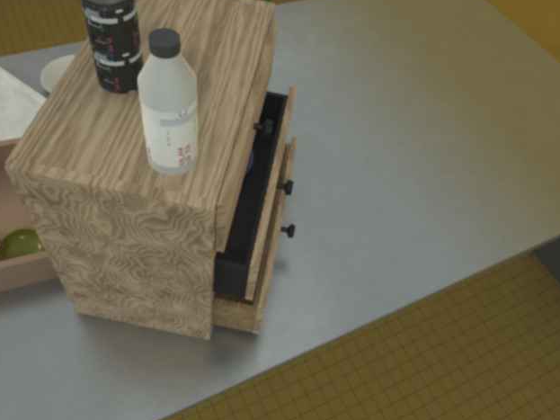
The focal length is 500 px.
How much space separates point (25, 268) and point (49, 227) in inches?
10.30

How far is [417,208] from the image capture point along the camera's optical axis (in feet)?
3.694

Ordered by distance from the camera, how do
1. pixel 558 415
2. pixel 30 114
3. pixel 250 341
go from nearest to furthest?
pixel 250 341
pixel 30 114
pixel 558 415

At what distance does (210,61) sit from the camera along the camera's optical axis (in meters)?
0.718

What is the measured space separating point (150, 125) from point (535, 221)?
0.952 metres

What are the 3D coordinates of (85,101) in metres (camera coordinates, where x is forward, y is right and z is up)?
(0.643, -0.253, 0.142)

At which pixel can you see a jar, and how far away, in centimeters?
[112, 28], 57.1 centimeters

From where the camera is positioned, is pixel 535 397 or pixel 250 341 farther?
pixel 535 397

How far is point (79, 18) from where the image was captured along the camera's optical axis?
250.5cm

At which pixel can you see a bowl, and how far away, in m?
[21, 243], 0.946 m

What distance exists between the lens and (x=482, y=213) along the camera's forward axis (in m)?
1.140

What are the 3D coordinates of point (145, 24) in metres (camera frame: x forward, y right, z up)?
(0.750, -0.205, 0.281)

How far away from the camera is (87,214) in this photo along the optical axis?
0.619 meters

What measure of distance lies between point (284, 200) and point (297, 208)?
0.155m

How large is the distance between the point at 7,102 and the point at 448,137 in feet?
3.526

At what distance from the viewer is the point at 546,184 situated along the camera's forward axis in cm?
121.7

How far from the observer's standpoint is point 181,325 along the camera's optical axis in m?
0.858

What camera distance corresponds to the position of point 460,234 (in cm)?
109.8
